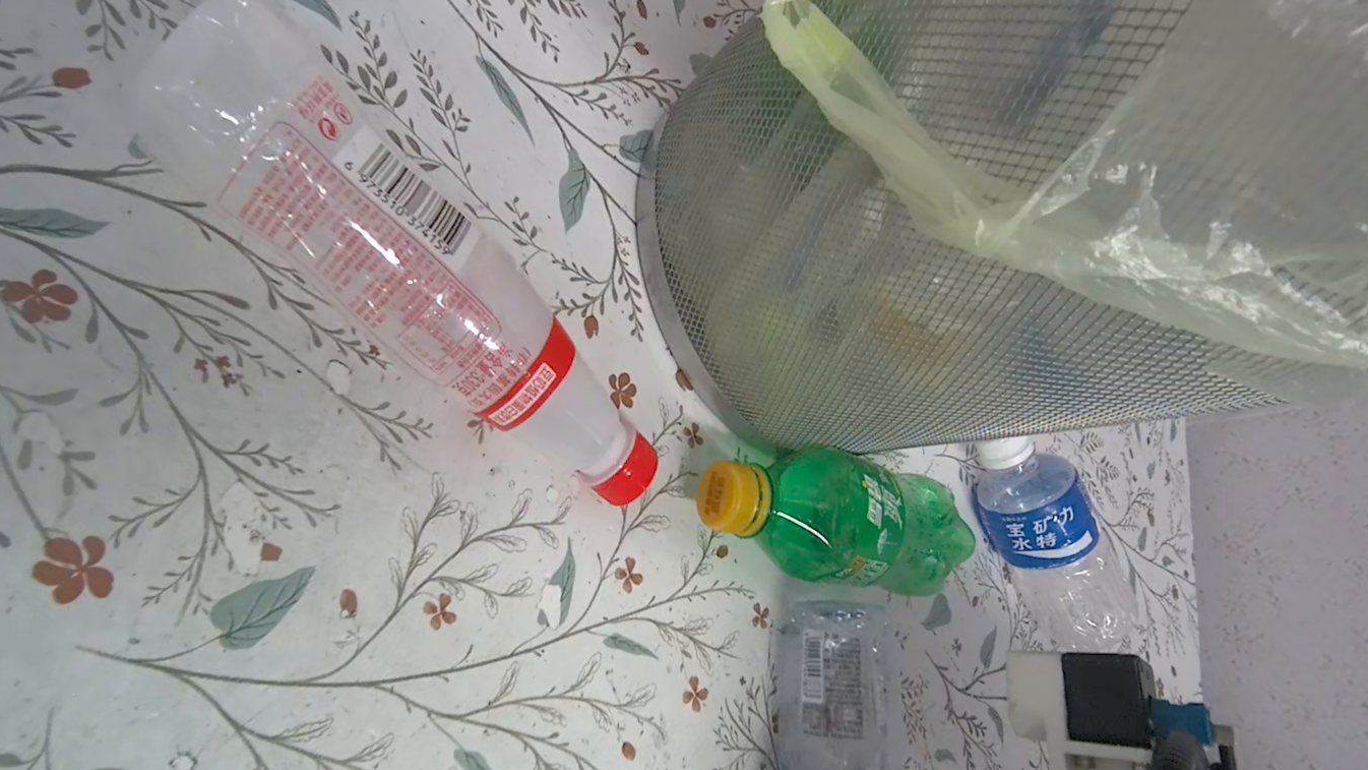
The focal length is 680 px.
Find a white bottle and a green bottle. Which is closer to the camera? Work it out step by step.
White bottle: at (246, 120), depth ~ 18.3 cm
Green bottle: at (849, 522), depth ~ 31.0 cm
Depths: 18.3 < 31.0
Closer to the camera: white bottle
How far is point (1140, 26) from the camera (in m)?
0.150
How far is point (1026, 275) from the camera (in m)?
0.202
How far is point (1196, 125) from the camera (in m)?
0.149
